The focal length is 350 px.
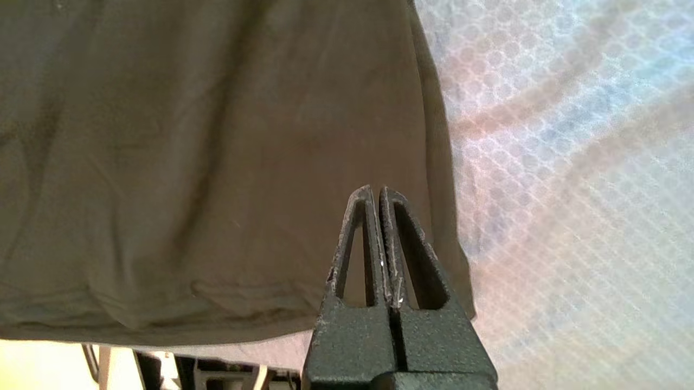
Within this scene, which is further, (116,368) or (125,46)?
(116,368)

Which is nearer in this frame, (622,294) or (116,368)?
(622,294)

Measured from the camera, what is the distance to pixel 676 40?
14.5cm

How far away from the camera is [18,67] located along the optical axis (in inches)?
6.86

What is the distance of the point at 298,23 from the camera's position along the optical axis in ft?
0.51

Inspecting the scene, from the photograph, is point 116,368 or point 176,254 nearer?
point 176,254

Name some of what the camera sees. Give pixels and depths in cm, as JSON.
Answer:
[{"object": "cloth", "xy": [191, 162], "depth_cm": 17.2}]

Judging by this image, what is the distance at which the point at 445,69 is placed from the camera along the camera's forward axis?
16.2cm

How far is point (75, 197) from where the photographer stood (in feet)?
0.61

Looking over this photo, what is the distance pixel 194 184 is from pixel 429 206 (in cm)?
11.7

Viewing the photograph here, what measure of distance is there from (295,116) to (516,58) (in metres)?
0.10

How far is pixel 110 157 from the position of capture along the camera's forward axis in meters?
0.18

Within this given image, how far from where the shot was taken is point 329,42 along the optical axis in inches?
6.10

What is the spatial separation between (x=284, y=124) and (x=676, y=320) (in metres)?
0.23

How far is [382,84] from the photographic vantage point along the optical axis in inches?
6.10

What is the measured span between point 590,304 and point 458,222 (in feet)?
0.29

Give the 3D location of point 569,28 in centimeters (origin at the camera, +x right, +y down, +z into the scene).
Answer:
(9.6, -7.3, 15.0)

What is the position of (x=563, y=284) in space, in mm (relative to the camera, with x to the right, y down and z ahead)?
(115, 47, 186)
